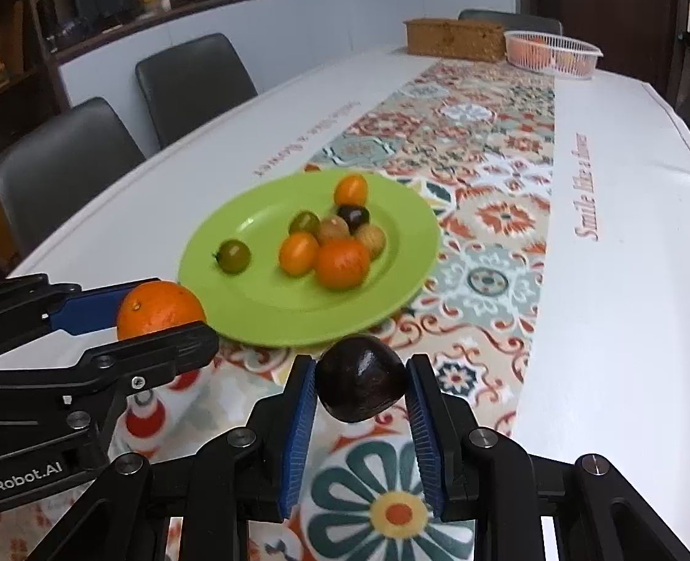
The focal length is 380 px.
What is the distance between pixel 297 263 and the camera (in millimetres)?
292

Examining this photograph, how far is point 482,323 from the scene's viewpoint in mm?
254

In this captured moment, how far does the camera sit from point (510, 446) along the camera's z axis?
0.073 meters

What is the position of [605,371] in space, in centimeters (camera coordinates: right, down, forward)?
(17.3, 6.4, 20.8)

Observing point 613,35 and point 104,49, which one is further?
point 613,35

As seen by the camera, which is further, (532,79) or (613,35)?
(613,35)

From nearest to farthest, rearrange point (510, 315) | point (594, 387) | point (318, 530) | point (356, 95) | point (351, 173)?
point (318, 530) < point (594, 387) < point (510, 315) < point (351, 173) < point (356, 95)

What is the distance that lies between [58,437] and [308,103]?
0.682 meters

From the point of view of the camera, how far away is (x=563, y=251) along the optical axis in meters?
0.294

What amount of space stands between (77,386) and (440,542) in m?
0.174

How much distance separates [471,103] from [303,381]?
0.612 m

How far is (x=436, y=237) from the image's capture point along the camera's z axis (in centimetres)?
29.3

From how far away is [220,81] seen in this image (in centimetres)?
105.6

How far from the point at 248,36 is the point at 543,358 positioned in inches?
57.53

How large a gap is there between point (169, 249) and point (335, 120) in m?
0.336

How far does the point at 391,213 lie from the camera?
1.103 ft

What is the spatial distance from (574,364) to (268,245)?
266mm

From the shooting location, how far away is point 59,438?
6.8cm

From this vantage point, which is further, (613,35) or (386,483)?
(613,35)

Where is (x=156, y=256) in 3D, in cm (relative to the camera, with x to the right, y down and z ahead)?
(-19.4, -2.3, 36.0)

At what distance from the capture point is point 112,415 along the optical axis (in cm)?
9.2

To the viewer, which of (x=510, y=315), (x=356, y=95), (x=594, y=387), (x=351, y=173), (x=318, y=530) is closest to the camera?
(x=318, y=530)

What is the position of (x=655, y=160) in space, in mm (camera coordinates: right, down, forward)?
(450, -169, 400)
